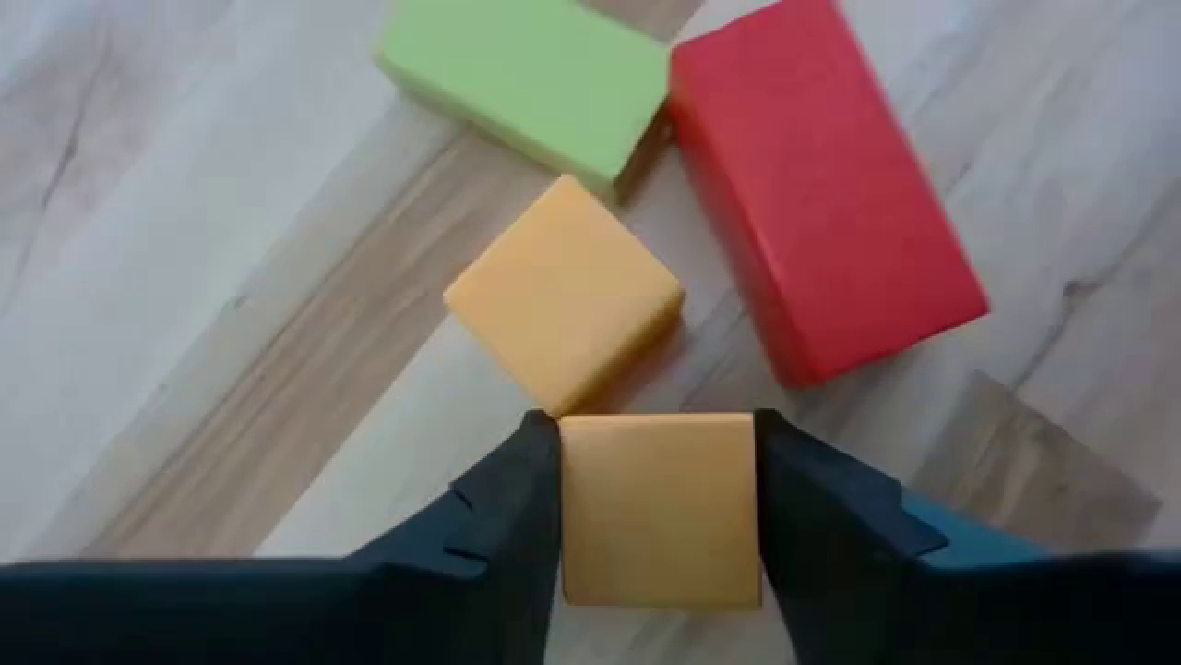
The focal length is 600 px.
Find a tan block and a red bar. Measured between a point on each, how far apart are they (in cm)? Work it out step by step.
Tan block: pixel (657, 470), depth ≈ 9.0 cm
Red bar: pixel (858, 283), depth ≈ 9.2 cm
Difference in the image plane ≈ 4.2 cm
Depth difference = 9.2 - 9.0 = 0.2 cm
Straight-line distance = √(difference in the image plane² + depth difference²) = √(4.2² + 0.2²) = 4.2 cm
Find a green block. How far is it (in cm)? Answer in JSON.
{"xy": [536, 67], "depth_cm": 11.7}
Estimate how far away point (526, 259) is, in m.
0.103
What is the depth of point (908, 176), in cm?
9.4
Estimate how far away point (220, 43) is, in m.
0.144
